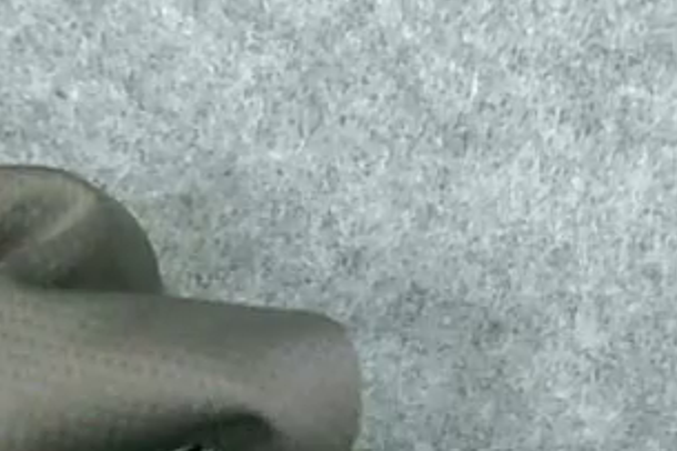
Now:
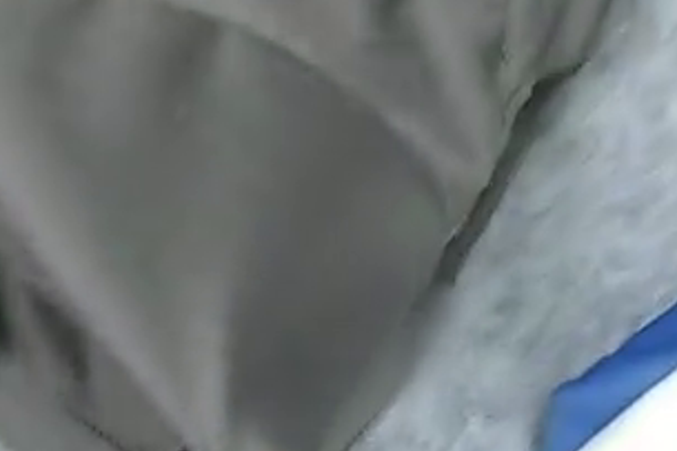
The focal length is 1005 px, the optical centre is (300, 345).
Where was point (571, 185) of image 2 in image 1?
out of view
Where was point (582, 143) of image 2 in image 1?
out of view
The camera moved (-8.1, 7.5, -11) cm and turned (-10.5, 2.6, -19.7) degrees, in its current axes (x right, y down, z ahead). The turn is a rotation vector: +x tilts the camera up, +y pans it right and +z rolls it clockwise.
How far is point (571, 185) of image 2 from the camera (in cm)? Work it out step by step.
Same point in image 1: out of view, so can't triangulate
Depth ≈ 26.5 cm
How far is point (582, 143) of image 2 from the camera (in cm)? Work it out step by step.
Same point in image 1: out of view, so can't triangulate
Depth ≈ 26.3 cm
